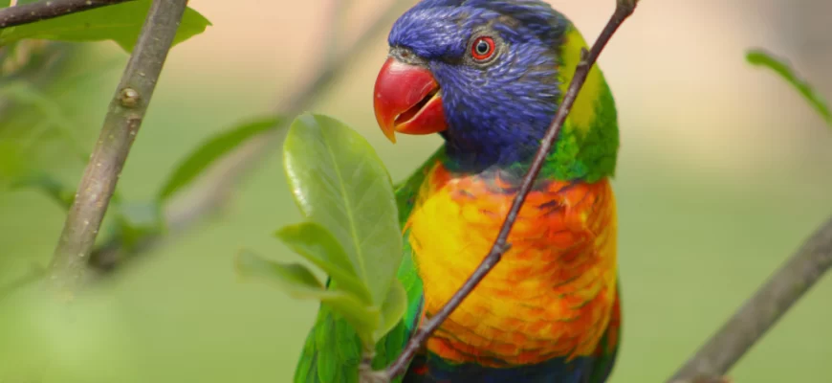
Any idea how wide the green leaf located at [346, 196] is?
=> 2.7 centimetres
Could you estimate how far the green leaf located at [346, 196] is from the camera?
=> 34.7 centimetres
